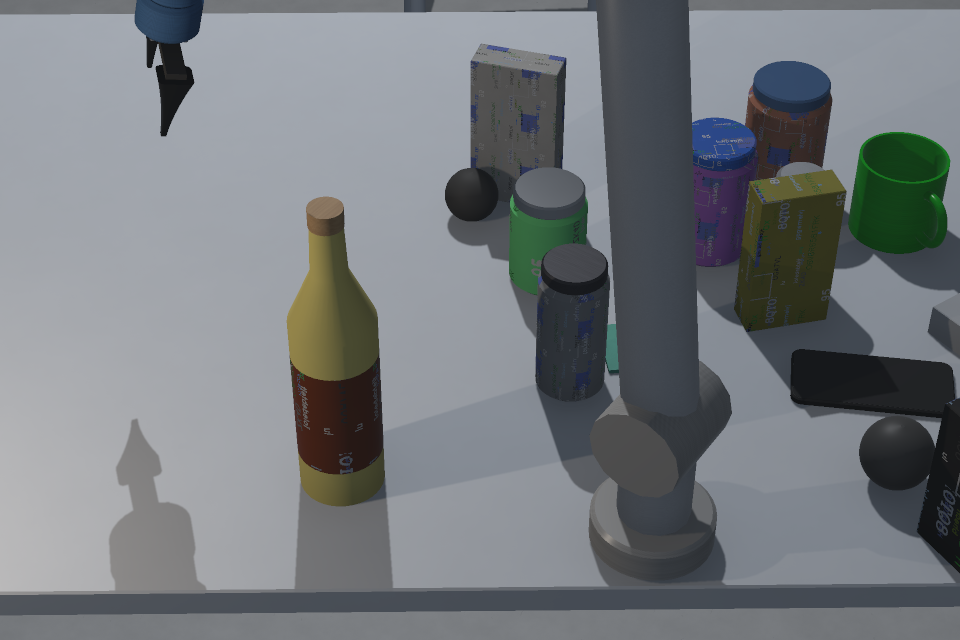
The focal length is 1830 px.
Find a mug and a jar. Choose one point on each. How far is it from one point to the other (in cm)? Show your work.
Mug: pixel (896, 203), depth ≈ 185.9 cm
Jar: pixel (544, 220), depth ≈ 178.2 cm
Offset across the image ≈ 36.0 cm
Depth offset = 185.9 - 178.2 = 7.7 cm
Distance = √(offset across the image² + depth offset²) = √(36.0² + 7.7²) = 36.8 cm
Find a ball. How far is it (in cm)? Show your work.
Location: (471, 194)
Opposite edges: (445, 195), (498, 195)
Span in the image = 498 - 445 = 53 px
Physical span ≈ 5.5 cm
Distance = focal length · physical span / span in the image = 1830 · 5.5 / 53 = 189.9 cm
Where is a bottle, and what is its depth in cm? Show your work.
Location: (335, 370)
Opposite edges: (289, 353), (378, 349)
Span in the image = √((378 - 289)² + (353 - 349)²) = 89 px
Physical span ≈ 7.4 cm
Distance = focal length · physical span / span in the image = 1830 · 7.4 / 89 = 152.2 cm
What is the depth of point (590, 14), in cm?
226.2
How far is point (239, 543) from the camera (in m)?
1.588
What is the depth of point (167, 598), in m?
1.551
